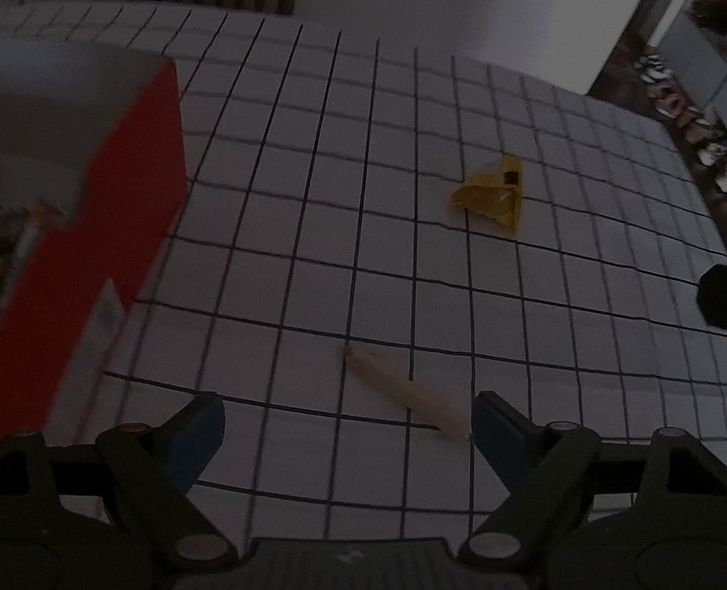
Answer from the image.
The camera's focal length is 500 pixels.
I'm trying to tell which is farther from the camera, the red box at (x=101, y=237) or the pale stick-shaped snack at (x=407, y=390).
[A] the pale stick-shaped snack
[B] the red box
A
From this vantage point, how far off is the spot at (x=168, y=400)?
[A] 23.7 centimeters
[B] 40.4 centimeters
A
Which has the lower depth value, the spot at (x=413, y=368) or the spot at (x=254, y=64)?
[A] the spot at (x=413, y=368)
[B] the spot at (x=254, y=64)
A
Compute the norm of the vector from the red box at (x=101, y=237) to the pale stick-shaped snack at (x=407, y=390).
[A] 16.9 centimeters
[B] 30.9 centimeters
A
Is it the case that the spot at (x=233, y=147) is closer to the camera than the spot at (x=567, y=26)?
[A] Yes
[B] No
A
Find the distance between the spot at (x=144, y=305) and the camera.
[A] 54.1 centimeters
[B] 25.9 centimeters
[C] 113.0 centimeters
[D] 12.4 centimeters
B
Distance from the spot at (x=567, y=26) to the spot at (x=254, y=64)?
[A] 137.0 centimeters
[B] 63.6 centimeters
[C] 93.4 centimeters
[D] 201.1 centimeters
C
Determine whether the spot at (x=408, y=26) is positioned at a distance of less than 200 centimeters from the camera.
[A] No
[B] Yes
B
